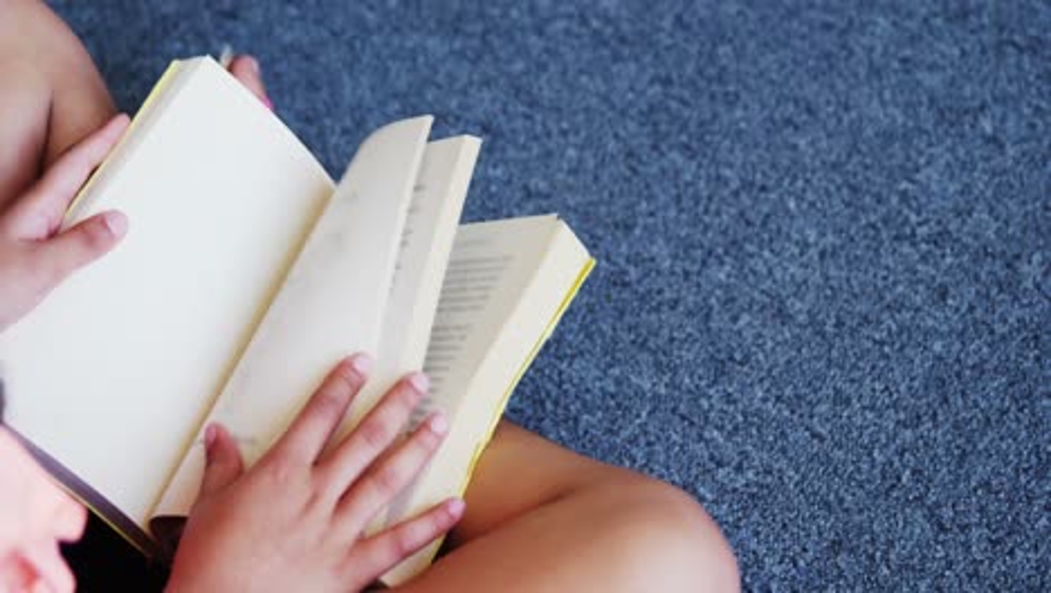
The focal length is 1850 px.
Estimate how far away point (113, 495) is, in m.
0.687
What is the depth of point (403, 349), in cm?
69.8
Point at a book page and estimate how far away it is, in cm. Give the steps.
Position in the image: (320, 306)
Edges: (158, 526), (427, 117)
Size in the image = sqrt((427 - 158)**2 + (526 - 117)**2) = 490 px
True size ~ 18.8 cm
Depth = focal length * true size / size in the image = 1850 * 18.8 / 490 = 71.0 cm
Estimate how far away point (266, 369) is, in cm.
70.7
